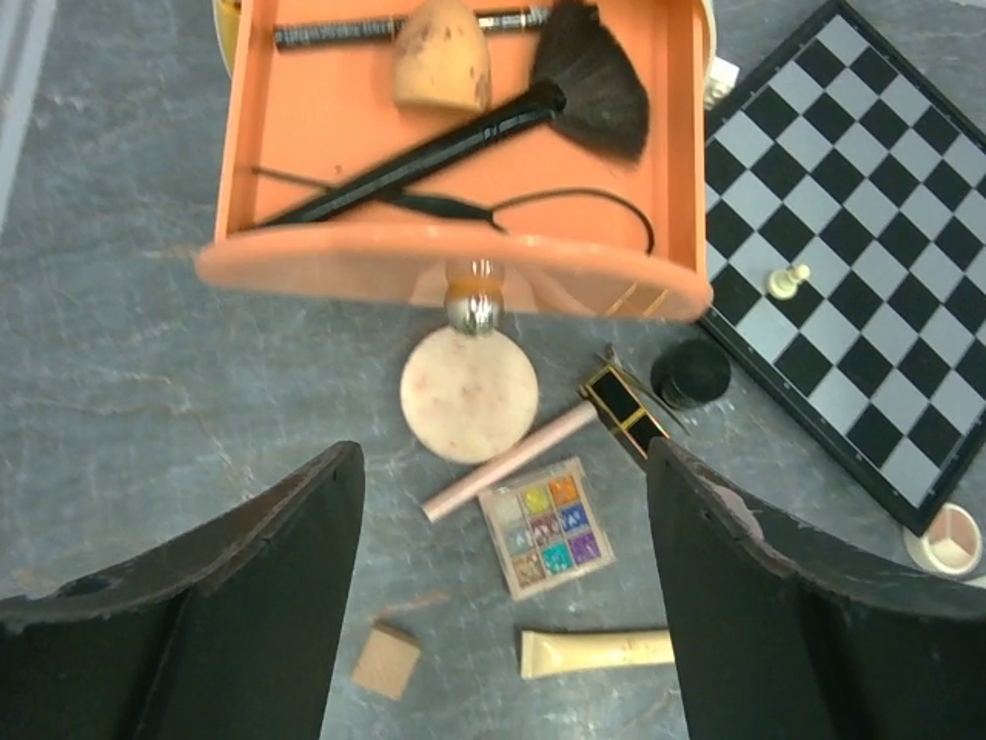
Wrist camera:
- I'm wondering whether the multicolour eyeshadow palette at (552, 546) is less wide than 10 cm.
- yes
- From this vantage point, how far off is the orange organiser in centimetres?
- 27.7 cm
